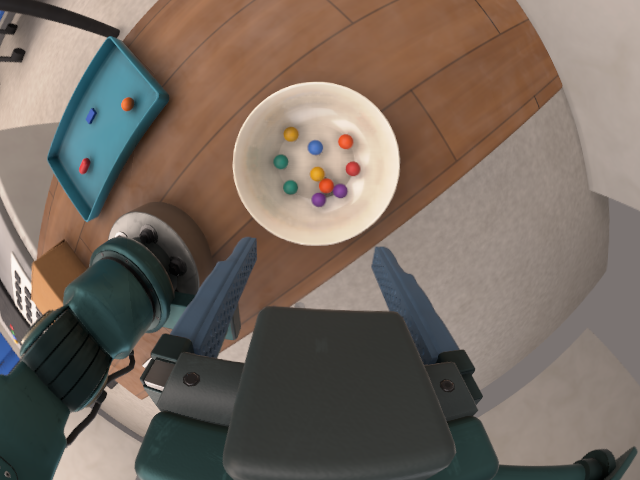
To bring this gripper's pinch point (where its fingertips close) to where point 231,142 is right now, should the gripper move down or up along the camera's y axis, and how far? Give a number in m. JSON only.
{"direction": "up", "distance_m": 0.116}

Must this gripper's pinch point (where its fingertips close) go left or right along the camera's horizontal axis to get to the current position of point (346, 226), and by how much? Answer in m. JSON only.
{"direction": "right", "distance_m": 0.029}

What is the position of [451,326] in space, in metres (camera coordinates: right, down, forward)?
(0.901, 0.593, 1.448)

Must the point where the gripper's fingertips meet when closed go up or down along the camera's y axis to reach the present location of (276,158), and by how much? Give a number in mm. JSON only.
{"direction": "up", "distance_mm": 90}

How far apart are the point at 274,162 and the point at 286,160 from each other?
0.012 meters

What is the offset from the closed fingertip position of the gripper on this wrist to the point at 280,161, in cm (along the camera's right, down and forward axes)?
(-3.6, -8.6, 6.3)

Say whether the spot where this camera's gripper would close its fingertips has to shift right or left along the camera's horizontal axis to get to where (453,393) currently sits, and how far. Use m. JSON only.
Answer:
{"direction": "right", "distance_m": 0.039}

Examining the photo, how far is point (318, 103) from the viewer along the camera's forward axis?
0.696 ft

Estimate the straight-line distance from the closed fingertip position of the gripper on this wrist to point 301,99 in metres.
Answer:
0.145

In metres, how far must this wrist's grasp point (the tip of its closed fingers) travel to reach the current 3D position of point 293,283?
0.154

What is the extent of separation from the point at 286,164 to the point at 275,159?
1.2 cm

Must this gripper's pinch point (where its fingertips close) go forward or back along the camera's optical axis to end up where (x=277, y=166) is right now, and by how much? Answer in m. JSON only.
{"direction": "forward", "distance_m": 0.067}

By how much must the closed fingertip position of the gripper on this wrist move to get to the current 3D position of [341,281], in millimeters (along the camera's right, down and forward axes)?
(116, 208, 1103)

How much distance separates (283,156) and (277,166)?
0.012 metres

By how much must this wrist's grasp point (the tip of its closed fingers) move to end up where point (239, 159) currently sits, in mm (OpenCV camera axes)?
(-70, -82, 38)

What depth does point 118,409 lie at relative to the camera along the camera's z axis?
7.143ft

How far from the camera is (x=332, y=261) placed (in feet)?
0.987

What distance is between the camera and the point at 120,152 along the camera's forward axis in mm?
211

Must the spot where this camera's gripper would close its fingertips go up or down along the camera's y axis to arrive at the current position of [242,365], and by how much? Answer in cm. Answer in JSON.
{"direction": "down", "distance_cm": 2.4}

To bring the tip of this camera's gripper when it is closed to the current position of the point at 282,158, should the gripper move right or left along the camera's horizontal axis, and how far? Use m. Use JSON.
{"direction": "left", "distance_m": 0.034}
